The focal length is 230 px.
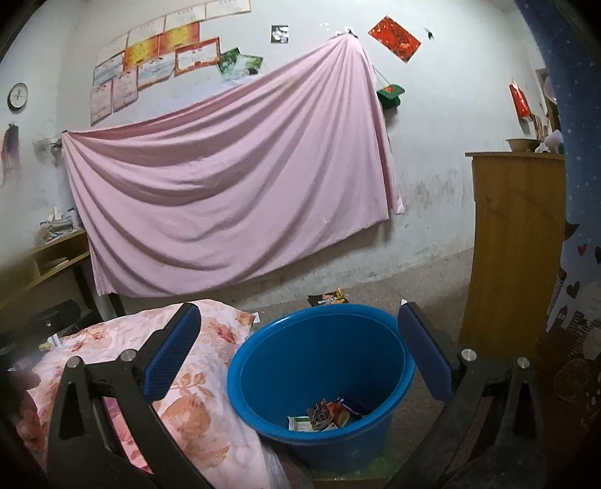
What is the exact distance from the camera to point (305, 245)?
3.795 ft

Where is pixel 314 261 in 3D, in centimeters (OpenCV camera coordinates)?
(10.2, 12.3, 127.5)

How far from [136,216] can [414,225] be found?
1603 mm

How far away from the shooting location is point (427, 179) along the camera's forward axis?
4.081ft

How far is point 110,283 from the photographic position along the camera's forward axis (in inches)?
40.43

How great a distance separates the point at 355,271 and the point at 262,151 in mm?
844

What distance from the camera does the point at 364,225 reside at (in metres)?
1.180

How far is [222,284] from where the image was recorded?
1.128m

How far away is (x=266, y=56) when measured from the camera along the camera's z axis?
38.16 inches

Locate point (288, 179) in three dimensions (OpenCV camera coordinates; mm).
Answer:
(-36, -292, 1099)

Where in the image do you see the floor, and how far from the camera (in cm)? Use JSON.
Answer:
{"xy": [360, 295], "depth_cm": 124.5}

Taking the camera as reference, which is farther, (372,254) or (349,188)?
(372,254)

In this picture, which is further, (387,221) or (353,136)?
(387,221)

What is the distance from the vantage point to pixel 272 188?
1106 millimetres

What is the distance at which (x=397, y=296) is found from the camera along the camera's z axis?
1137mm

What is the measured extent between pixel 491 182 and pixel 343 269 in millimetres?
957

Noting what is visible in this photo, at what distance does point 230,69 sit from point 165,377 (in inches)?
53.46
